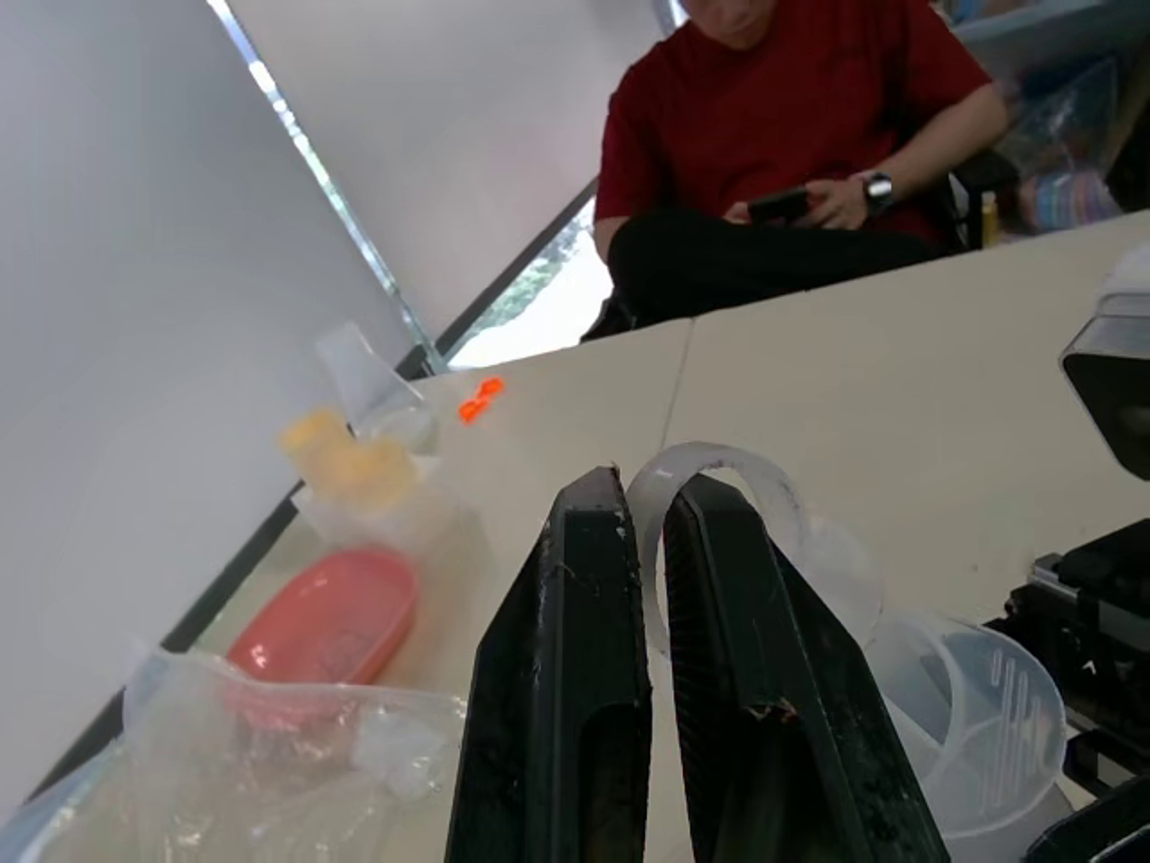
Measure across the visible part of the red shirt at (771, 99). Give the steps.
Real size ≈ 50.9 cm
Endpoints: (604, 149), (959, 43)
Size in pixels = √((959 - 604)² + (149 - 43)²) = 370 px
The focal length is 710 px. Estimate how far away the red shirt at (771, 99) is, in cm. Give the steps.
Distance from the camera = focal length · real size / size in pixels = 710 · 50.9 / 370 = 97.7 cm
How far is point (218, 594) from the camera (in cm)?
70.4
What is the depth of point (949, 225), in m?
1.01
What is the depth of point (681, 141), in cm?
106.5
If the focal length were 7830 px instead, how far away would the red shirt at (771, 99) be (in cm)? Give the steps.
Distance from the camera = focal length · real size / size in pixels = 7830 · 50.9 / 370 = 1077.2 cm
